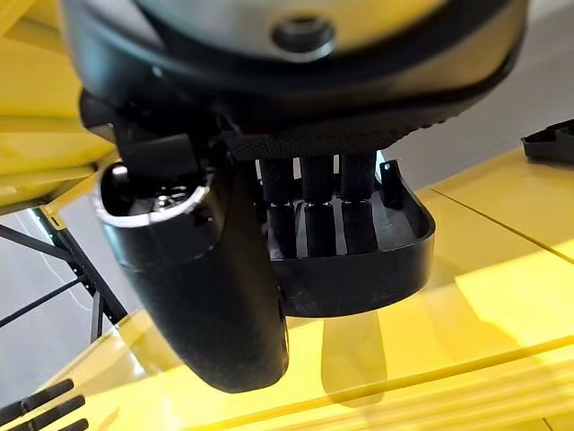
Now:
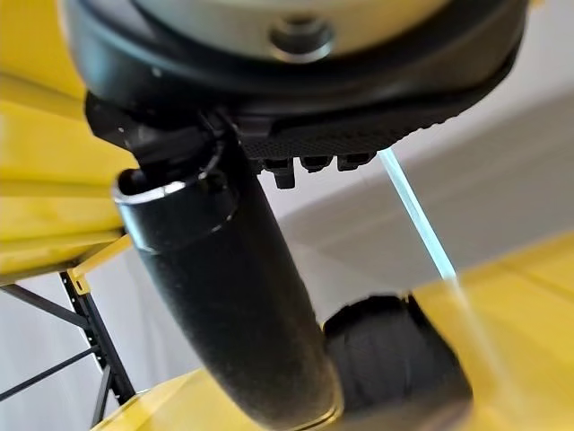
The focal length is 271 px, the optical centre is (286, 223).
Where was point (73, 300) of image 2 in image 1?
[51, 235]
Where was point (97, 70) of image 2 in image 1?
on the gripper
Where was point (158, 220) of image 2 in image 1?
on the gripper
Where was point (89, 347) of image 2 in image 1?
[75, 277]
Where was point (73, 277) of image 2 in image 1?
[47, 213]
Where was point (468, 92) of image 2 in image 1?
on the gripper
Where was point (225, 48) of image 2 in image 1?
on the gripper
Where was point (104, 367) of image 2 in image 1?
[93, 294]
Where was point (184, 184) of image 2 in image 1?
moved
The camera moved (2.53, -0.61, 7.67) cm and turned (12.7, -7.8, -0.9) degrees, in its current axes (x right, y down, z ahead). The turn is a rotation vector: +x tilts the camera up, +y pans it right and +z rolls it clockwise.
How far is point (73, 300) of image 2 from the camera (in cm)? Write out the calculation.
Same point in image 1: (51, 235)
Lens distortion: small
Without the rotation = (51, 235) rotated by (-12.7, 7.8, 0.9) degrees = (103, 289)
Disparity in x = 103 - 73 = 30 px
Pixels from centre = 103 - 286 = -183 px
Depth = (focal length * move right - pixels from centre * move ahead) / disparity = (271 * 2.53 - (-183) * 7.67) / 30 = (685.63 - (-1403.61)) / 30 = 2089.24 / 30 = 69.6 cm
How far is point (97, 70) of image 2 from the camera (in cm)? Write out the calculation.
Same point in image 1: it moves with the camera, so can't triangulate
Estimated depth ≈ 5.2 cm
